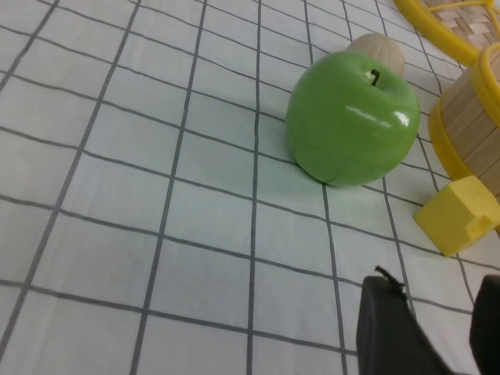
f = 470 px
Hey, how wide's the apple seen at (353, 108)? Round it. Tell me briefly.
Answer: Somewhere near 8 centimetres.
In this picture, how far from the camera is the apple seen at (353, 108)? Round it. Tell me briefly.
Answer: Estimated at 26 centimetres.
